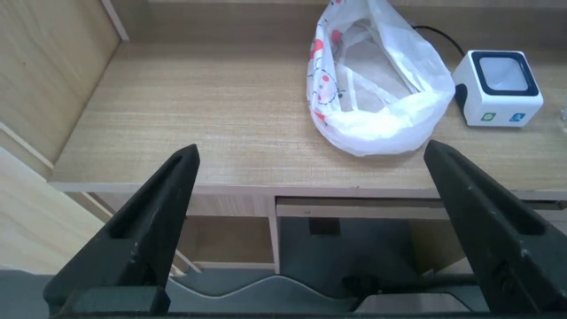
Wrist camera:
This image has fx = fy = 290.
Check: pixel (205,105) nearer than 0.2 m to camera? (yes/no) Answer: No.
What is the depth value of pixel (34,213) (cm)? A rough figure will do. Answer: Around 53 cm.
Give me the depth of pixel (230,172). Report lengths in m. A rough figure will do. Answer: Around 0.42 m.
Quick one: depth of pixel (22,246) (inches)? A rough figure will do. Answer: Around 28 in.
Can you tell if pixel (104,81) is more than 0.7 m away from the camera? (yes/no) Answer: No.
